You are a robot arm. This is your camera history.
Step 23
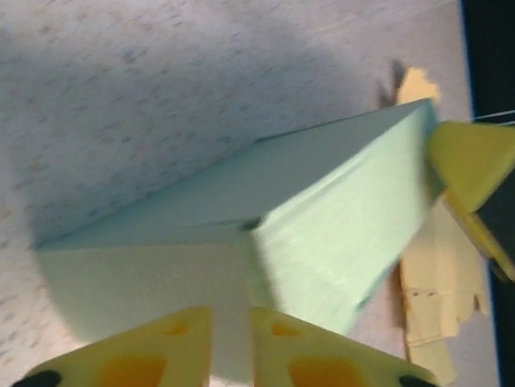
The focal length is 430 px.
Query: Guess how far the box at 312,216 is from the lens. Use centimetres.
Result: 10.7 cm.
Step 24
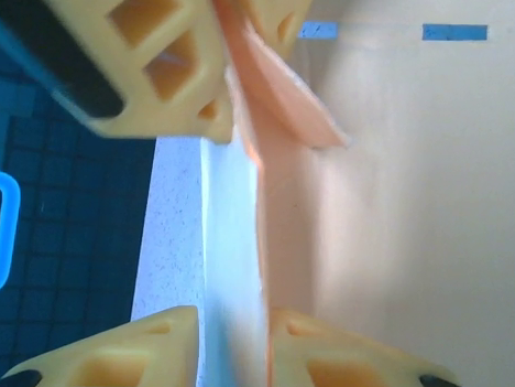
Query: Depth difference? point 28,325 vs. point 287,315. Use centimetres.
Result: 37.3 cm.
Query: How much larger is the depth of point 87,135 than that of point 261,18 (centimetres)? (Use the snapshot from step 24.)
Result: 39.6 cm.
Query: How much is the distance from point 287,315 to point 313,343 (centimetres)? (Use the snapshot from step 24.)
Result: 1.1 cm.
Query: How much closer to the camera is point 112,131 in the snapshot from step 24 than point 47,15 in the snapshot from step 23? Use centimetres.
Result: 9.8 cm.
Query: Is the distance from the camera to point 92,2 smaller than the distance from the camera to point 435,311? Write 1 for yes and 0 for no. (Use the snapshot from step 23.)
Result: 1
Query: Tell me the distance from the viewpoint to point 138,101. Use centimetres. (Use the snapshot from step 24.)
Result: 6.4 cm.
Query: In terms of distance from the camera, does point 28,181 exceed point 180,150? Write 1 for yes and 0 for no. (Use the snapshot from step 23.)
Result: 0
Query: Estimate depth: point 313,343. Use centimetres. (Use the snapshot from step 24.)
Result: 7.5 cm.
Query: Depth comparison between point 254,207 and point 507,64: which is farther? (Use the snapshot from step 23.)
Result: Point 507,64.
